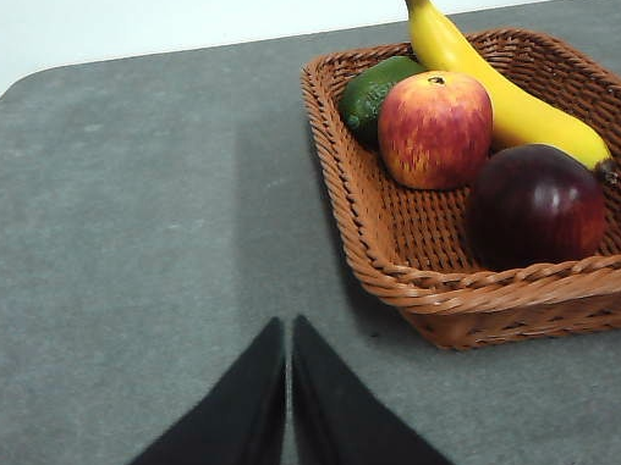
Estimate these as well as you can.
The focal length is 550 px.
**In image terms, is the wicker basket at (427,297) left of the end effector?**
Nope.

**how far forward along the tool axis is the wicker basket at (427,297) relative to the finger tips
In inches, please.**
3.1 inches along the approach axis.

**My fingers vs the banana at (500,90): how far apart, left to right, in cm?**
Roughly 14.0 centimeters to the right for the banana at (500,90).

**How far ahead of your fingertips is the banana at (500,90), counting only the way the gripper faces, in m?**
Close to 0.269 meters.

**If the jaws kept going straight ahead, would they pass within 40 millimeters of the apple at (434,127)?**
Nope.

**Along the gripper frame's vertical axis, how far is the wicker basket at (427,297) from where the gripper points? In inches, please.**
The TCP, moving up or down in the gripper's frame to center on the wicker basket at (427,297), needs to go 1.5 inches down.

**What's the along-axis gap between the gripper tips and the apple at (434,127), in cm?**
21.2 centimeters or so.

